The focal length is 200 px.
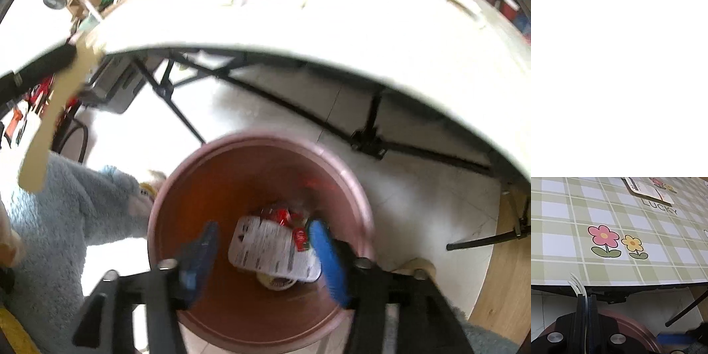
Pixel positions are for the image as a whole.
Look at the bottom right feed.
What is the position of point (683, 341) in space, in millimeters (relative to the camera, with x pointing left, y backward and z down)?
(-90, -246, 104)

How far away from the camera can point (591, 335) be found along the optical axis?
3.34 inches

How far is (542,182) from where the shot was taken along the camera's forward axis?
262 millimetres

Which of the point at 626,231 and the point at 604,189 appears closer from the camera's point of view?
the point at 626,231

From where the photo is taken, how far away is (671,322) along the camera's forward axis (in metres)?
0.815

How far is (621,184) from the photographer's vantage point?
36.5 centimetres

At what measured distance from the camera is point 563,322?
9.0 centimetres

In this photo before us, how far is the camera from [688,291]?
1.034 meters

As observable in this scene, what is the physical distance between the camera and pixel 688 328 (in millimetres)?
868

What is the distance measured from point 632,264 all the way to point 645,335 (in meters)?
0.167

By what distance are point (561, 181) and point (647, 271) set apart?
195 mm

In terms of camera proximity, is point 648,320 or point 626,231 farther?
point 648,320

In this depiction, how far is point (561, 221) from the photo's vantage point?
0.737ft

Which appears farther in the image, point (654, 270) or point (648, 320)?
point (648, 320)

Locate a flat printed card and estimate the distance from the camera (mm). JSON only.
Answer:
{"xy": [650, 191], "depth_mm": 372}

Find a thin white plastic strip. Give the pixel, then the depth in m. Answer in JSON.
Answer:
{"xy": [579, 284], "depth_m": 0.160}

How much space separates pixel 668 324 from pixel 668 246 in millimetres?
622

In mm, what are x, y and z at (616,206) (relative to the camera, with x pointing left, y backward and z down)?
(3, -301, -93)
